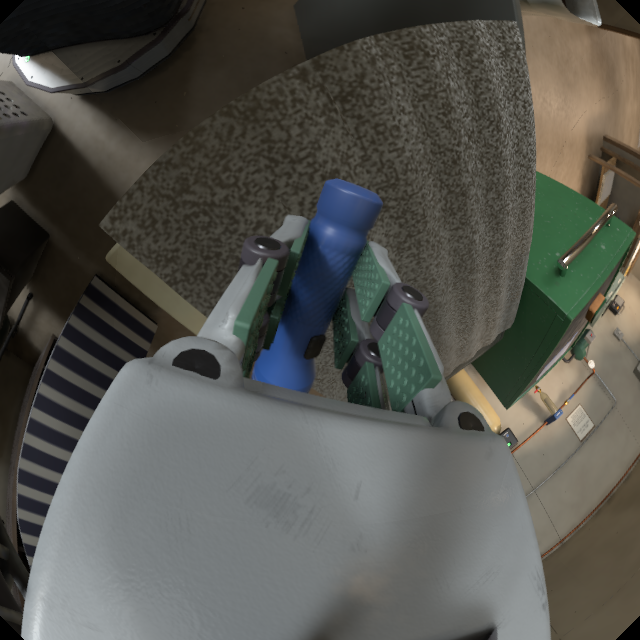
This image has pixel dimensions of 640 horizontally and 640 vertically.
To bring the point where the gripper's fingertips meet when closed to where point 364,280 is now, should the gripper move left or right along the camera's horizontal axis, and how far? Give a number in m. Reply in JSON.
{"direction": "right", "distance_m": 0.019}

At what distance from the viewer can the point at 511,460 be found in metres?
0.040

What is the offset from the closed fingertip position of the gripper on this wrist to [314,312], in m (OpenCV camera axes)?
(-0.004, 0.013, 0.009)

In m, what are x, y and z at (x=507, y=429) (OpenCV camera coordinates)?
(1.497, 0.874, 1.595)

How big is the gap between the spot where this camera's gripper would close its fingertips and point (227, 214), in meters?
0.098

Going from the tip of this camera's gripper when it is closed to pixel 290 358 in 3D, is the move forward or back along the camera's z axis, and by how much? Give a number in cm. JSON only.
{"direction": "forward", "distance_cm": 2.7}

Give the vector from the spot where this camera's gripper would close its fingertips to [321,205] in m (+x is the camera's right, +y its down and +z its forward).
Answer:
(0.000, -0.036, -0.016)

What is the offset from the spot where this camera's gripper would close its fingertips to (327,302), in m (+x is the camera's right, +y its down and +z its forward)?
(0.003, 0.007, 0.007)

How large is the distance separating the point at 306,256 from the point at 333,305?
0.100 ft

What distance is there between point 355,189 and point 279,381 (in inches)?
4.67

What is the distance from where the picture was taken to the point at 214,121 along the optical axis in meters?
0.126

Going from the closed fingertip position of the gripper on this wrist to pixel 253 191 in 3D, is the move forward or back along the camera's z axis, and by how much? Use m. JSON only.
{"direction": "forward", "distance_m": 0.041}

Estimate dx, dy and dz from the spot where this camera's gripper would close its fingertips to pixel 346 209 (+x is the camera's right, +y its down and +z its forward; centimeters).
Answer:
(1.1, -3.1, -2.2)

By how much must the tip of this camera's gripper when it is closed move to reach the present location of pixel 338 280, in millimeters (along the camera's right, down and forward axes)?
(8, -3, 0)

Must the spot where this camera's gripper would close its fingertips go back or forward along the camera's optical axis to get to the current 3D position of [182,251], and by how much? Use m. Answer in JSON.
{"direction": "forward", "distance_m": 0.050}

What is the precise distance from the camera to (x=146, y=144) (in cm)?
62.9

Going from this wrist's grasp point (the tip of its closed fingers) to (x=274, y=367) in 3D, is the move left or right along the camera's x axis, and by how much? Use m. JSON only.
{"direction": "left", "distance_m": 0.029}

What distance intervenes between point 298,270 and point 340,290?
2.4 centimetres

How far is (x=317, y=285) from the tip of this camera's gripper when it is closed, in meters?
0.002

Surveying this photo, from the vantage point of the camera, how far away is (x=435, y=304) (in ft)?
1.111
